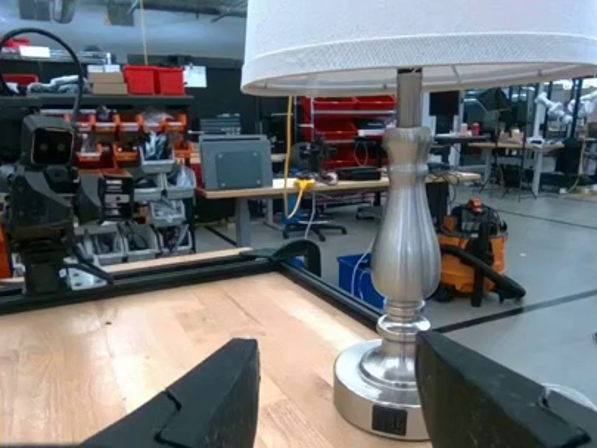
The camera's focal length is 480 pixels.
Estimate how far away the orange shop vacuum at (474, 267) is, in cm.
297.7
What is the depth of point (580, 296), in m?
3.039
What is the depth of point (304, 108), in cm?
407.1
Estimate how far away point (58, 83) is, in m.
2.108
